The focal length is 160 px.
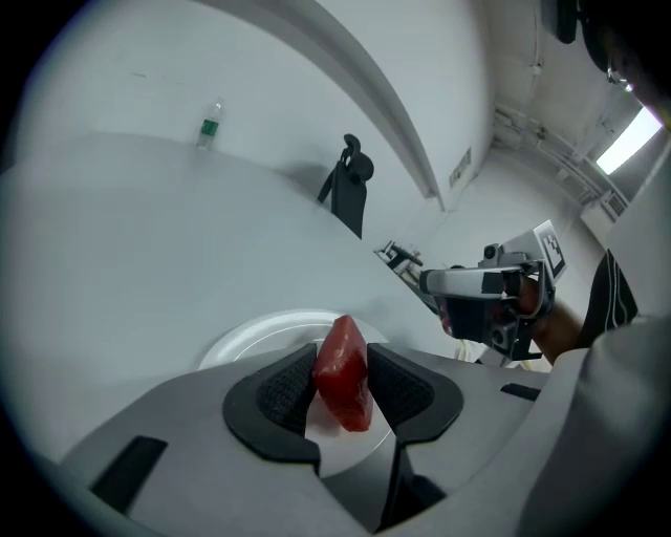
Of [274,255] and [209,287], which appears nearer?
[209,287]

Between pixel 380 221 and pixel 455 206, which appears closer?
pixel 380 221

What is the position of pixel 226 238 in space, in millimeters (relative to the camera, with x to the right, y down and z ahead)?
(-141, -36, 174)

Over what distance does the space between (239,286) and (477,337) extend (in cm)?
25.8

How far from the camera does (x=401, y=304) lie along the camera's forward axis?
0.986 feet

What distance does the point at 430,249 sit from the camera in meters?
2.354

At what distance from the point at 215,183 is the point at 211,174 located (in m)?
0.058

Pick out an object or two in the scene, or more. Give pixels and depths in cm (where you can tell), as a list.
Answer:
- white plate [242,339]: 9.4 cm
- small bottle [209,124]

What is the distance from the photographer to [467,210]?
2.012 metres

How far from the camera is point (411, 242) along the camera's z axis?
2.373 metres

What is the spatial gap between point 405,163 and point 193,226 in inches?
62.01

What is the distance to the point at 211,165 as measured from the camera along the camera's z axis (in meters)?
0.333

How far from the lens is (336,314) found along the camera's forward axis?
16.3 centimetres

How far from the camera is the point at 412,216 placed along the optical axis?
2.025 m

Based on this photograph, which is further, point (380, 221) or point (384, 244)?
point (384, 244)

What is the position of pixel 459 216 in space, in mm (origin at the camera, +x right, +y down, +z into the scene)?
(1895, -793, 2087)

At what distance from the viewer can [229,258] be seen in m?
0.154

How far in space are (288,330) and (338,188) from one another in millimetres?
558
